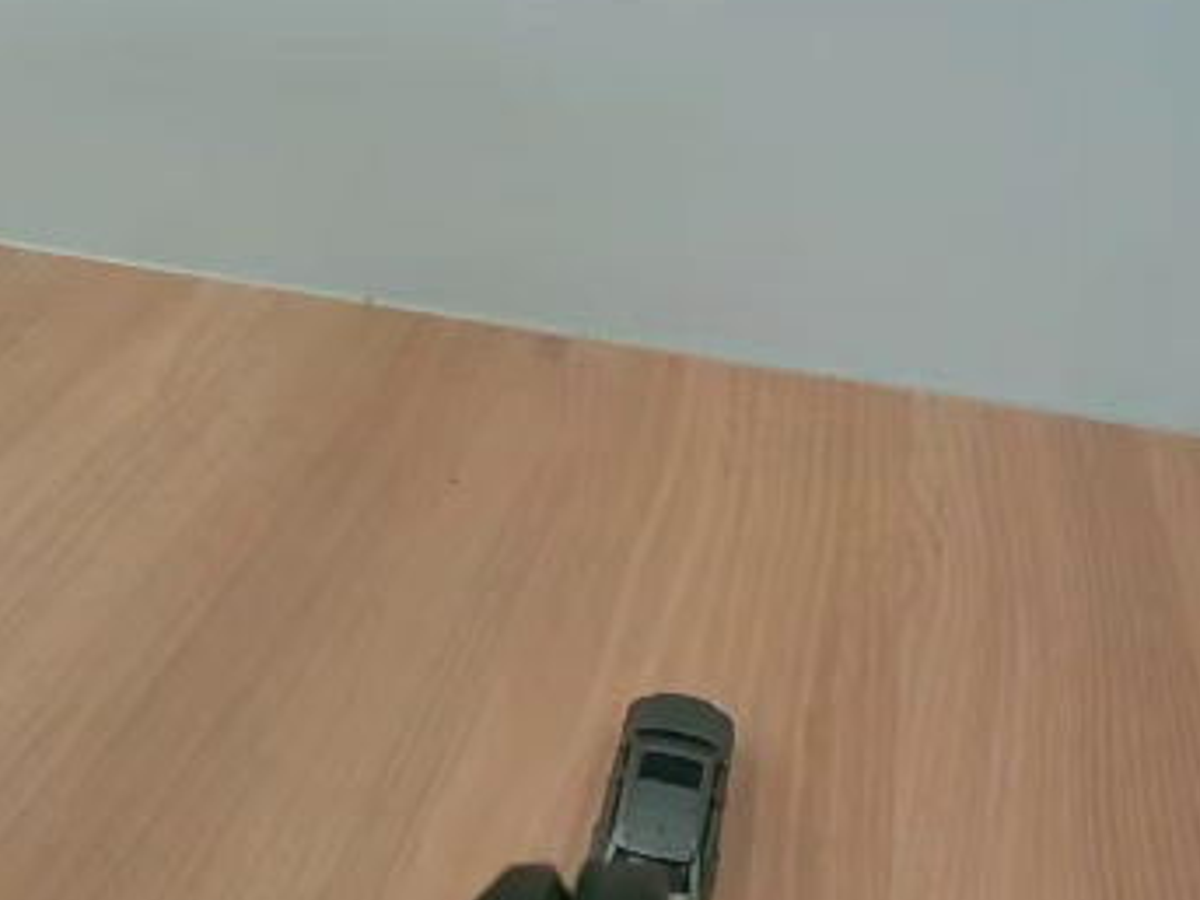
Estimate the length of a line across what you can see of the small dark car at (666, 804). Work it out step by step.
Real size ≈ 2.4 cm
Edges: (610, 790), (719, 817)
Apparent size = √((719 − 610)² + (817 − 790)²) = 112 px
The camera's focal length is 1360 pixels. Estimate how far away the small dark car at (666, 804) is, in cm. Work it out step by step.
Distance = focal length × real size / apparent size = 1360 × 2.4 / 112 = 29.1 cm
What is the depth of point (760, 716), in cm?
34.2
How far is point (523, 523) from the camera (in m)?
0.40
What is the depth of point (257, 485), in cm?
39.7
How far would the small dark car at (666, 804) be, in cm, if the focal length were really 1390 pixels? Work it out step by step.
Distance = focal length × real size / apparent size = 1390 × 2.4 / 112 = 29.8 cm
